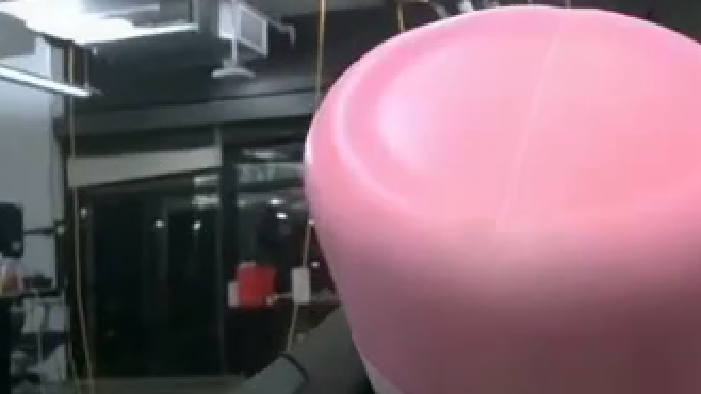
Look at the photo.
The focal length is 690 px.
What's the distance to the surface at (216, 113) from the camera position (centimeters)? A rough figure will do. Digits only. 462
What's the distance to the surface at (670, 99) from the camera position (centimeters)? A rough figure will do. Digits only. 6
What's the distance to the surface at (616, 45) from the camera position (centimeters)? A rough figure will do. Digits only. 7
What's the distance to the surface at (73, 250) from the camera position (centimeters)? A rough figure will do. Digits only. 477
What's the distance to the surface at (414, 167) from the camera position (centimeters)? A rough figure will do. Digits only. 6
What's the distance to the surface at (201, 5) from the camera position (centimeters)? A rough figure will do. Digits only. 407
